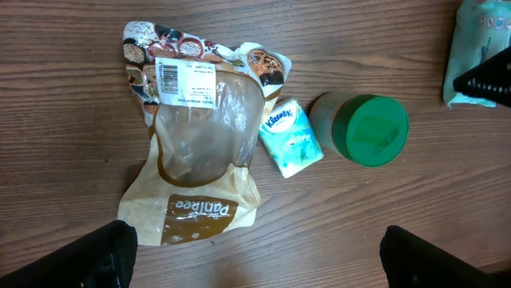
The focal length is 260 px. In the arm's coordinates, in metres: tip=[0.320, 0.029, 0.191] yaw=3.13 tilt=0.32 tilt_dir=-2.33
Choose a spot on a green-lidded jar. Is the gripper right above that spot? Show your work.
Green-lidded jar: pixel (367, 130)
Where the gripper would land: (218, 143)
Error right in the image ≈ 0.129 m
Error up in the image ≈ 0.016 m
Image right, in the arm's axes = (cos(yaw), sin(yaw)) = (cos(3.13), sin(3.13)) = (-1.000, 0.012)
Image up, in the arm's axes = (-sin(yaw), cos(yaw)) = (-0.012, -1.000)
Move = error right × image right + error up × image up = 0.129 × (-1.000, 0.012) + 0.016 × (-0.012, -1.000) = (-0.129, -0.014) m
Goal = tip + move = (0.320, 0.029) + (-0.129, -0.014) = (0.191, 0.015) m
Length of the move = √((-0.129)² + (-0.014)²) = 0.130 m
Lined up (within 0.02 m)? 0.130 ≥ 0.02, so no
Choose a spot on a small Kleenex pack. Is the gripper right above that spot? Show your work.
Small Kleenex pack: pixel (291, 137)
Where the gripper would land: (218, 143)
Error right in the image ≈ 0.078 m
Error up in the image ≈ 0.001 m
Image right, in the arm's axes = (cos(yaw), sin(yaw)) = (cos(3.13), sin(3.13)) = (-1.000, 0.012)
Image up, in the arm's axes = (-sin(yaw), cos(yaw)) = (-0.012, -1.000)
Move = error right × image right + error up × image up = 0.078 × (-1.000, 0.012) + 0.001 × (-0.012, -1.000) = (-0.078, 0.000) m
Goal = tip + move = (0.320, 0.029) + (-0.078, 0.000) = (0.242, 0.029) m
Length of the move = √((-0.078)² + 0.000²) = 0.078 m
Lined up (within 0.02 m)? 0.078 ≥ 0.02, so no
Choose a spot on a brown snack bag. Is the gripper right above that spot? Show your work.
Brown snack bag: pixel (196, 152)
Where the gripper would land: (218, 143)
Error right in the image ≈ -0.022 m
Error up in the image ≈ -0.011 m
Image right, in the arm's axes = (cos(yaw), sin(yaw)) = (cos(3.13), sin(3.13)) = (-1.000, 0.012)
Image up, in the arm's axes = (-sin(yaw), cos(yaw)) = (-0.012, -1.000)
Move = error right × image right + error up × image up = -0.022 × (-1.000, 0.012) + (-0.011) × (-0.012, -1.000) = (0.022, 0.011) m
Goal = tip + move = (0.320, 0.029) + (0.022, 0.011) = (0.342, 0.040) m
Length of the move = √(0.022² + 0.011²) = 0.025 m
Lined up (within 0.02 m)? 0.025 ≥ 0.02, so no
